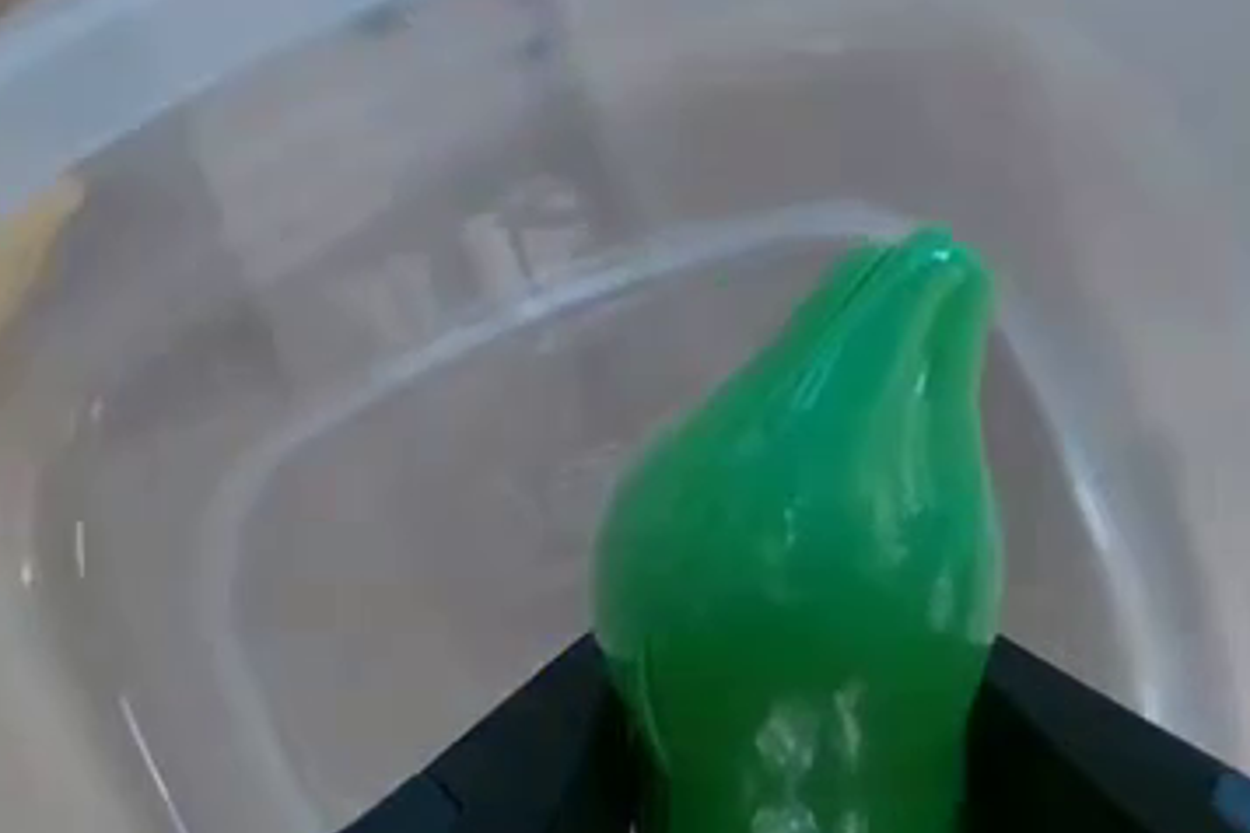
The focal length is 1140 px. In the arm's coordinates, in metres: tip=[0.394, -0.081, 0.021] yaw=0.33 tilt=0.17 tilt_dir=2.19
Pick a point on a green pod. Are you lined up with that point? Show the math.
Green pod: pixel (803, 691)
Spot straight below the gripper: (799, 679)
Error right in the image: about -0.001 m
Error up in the image: about 0.009 m
Image right, in the arm's axes = (cos(yaw), sin(yaw)) = (cos(0.33), sin(0.33)) = (0.946, 0.324)
Image up, in the arm's axes = (-sin(yaw), cos(yaw)) = (-0.324, 0.946)
Move = error right * image right + error up * image up = -0.001 * (0.946, 0.324) + 0.009 * (-0.324, 0.946) = (-0.004, 0.008) m
Goal = tip + move = (0.394, -0.081) + (-0.004, 0.008) = (0.390, -0.073) m
Distance to move = sqrt((-0.004)^2 + 0.008^2) = 0.009 m
Lined up (within 0.02 m)? 0.009 < 0.02, so yes
